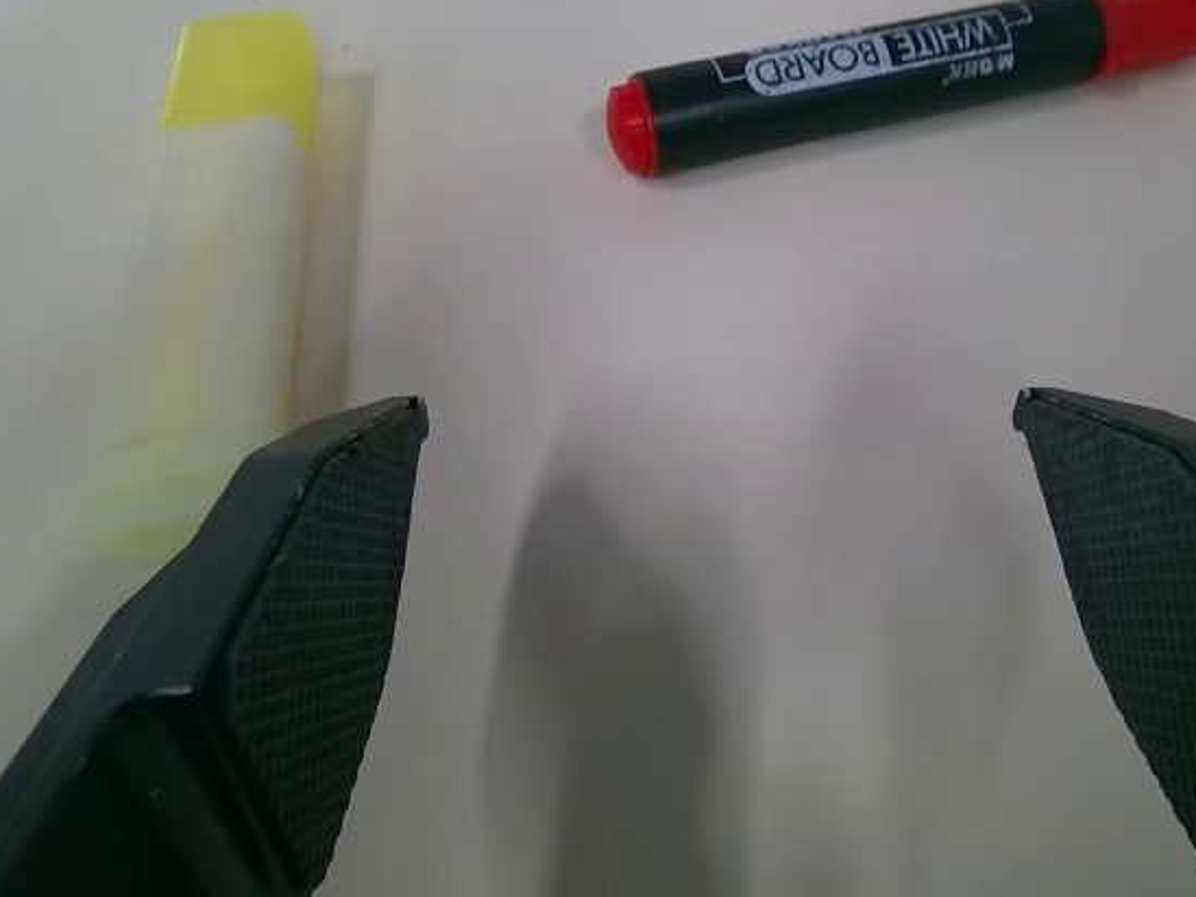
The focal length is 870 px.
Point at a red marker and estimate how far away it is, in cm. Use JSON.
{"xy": [724, 107], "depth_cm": 15.1}
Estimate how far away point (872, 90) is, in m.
0.157
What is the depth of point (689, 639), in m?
0.118
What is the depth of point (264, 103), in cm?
14.8
